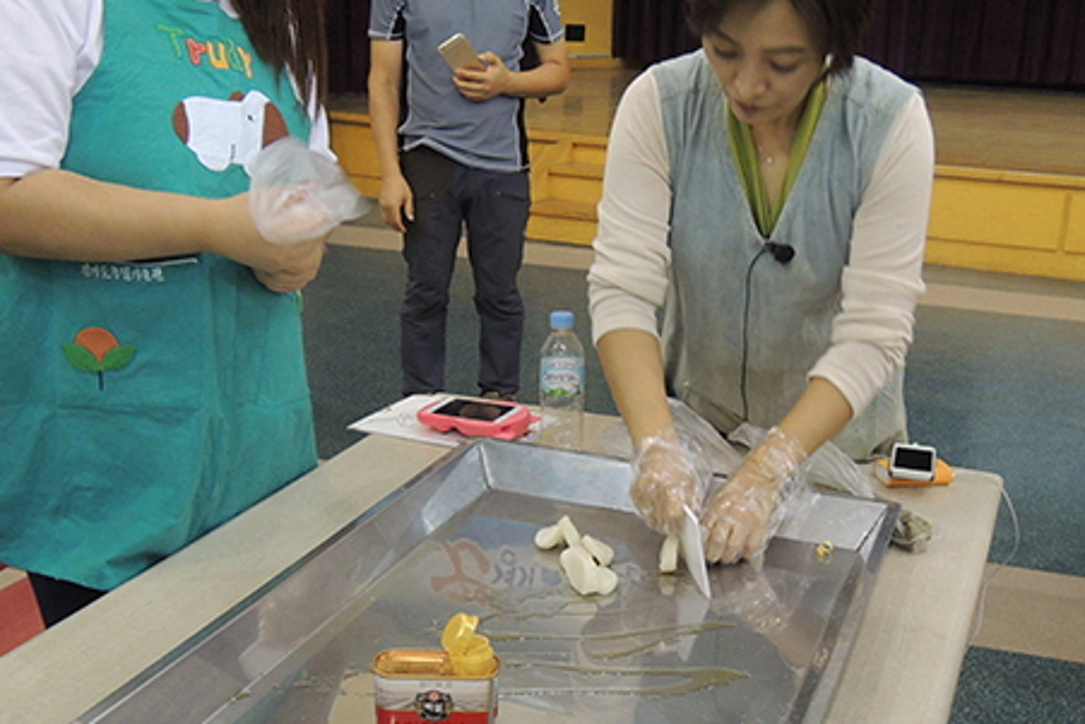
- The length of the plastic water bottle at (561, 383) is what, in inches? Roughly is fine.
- 9 in
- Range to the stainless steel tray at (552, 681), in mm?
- 1615 mm
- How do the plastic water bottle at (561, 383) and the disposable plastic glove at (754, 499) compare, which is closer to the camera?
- the disposable plastic glove
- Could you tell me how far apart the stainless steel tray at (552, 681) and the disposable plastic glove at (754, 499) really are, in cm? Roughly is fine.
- 40 cm
